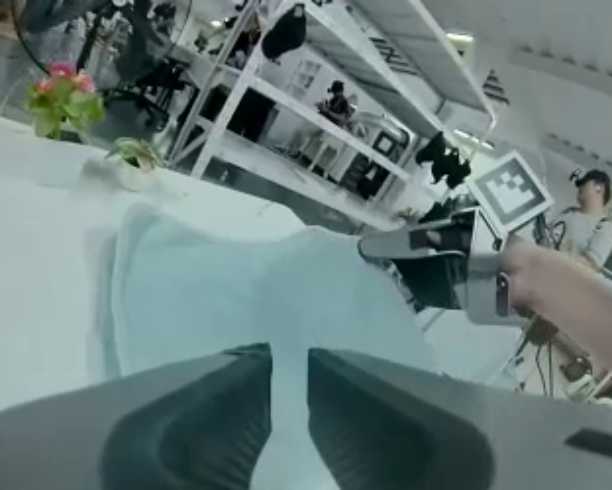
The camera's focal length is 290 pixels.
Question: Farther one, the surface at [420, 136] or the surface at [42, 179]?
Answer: surface at [420, 136]

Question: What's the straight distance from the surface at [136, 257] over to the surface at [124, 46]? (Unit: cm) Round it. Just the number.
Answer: 121

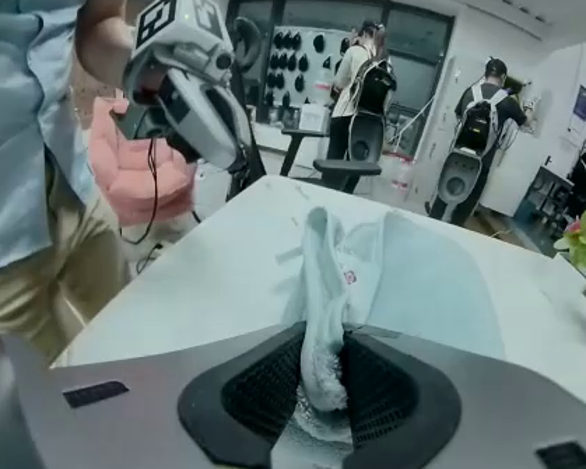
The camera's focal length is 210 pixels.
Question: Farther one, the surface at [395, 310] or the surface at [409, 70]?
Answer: surface at [409, 70]

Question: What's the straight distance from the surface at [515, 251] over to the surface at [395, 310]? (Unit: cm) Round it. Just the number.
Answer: 37

